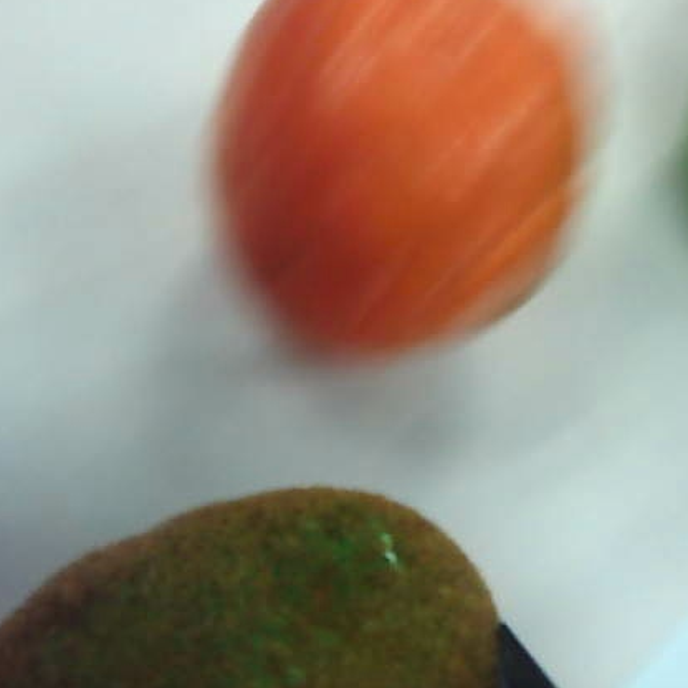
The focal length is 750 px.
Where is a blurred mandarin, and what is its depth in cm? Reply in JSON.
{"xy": [402, 157], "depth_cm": 11.3}
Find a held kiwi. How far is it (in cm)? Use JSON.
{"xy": [242, 637], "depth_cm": 8.4}
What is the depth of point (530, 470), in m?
0.175
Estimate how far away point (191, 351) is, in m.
0.173
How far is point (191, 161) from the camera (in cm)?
18.8
